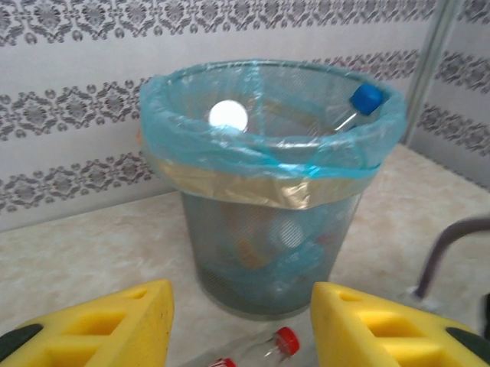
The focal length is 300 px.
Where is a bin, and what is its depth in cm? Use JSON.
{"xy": [271, 191], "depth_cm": 23.7}
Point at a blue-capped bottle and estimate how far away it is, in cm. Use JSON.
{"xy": [366, 99], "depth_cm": 32.8}
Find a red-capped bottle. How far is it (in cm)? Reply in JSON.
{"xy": [268, 353], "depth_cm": 33.2}
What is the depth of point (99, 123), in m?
0.518
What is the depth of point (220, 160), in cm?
23.3
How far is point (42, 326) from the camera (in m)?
0.064
